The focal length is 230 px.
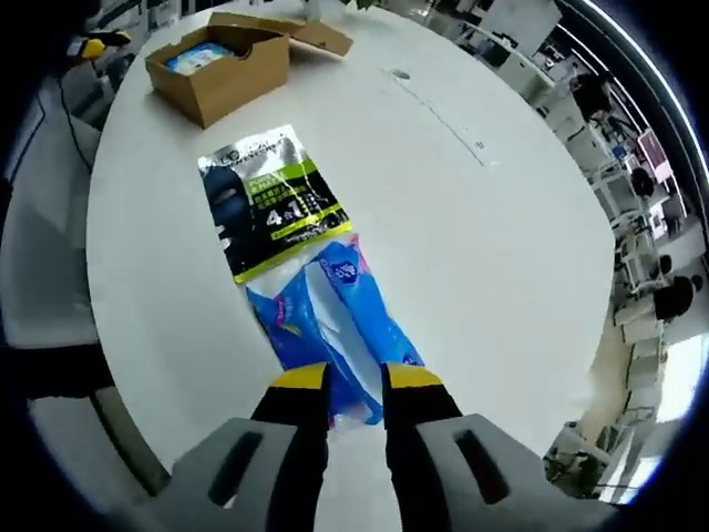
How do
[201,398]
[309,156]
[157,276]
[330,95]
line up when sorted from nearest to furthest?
[201,398] < [157,276] < [309,156] < [330,95]

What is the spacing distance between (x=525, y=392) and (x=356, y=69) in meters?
0.58

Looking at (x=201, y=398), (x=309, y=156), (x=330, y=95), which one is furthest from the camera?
(x=330, y=95)

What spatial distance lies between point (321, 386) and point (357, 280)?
7.5 centimetres

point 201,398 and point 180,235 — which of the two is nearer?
point 201,398

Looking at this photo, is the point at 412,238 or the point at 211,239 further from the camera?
the point at 412,238

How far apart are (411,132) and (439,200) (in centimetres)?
11.6

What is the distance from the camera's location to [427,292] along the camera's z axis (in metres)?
0.22

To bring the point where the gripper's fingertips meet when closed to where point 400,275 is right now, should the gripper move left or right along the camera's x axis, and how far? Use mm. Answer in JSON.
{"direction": "right", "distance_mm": 31}

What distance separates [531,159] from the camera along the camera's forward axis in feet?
1.18

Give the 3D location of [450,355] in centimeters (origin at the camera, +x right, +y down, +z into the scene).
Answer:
(9.3, 9.2, 20.3)

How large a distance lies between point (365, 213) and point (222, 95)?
0.25 m

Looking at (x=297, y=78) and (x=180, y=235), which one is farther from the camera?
(x=297, y=78)

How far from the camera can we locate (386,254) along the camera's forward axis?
222 millimetres

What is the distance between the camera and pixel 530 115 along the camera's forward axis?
46.9 centimetres

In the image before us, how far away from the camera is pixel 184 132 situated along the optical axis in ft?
0.73

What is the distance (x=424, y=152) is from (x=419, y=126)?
5.6 centimetres

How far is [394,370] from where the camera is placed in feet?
0.31

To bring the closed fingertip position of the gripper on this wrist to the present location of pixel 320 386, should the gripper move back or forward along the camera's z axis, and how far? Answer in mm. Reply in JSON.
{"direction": "back", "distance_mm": 42}

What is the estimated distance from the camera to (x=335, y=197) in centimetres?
22.8

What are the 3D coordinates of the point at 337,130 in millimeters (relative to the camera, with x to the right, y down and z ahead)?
(-24, -166, 262)

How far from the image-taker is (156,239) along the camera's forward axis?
179 millimetres

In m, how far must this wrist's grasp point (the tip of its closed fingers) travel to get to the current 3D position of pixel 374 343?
0.01

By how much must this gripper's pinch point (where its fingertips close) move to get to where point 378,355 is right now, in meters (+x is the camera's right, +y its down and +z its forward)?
(0.002, 0.002, 0.007)

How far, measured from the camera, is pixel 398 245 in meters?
0.23

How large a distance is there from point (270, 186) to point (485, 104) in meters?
0.52

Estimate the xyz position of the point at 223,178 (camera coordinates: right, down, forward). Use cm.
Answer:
(-14.2, -8.9, 21.0)
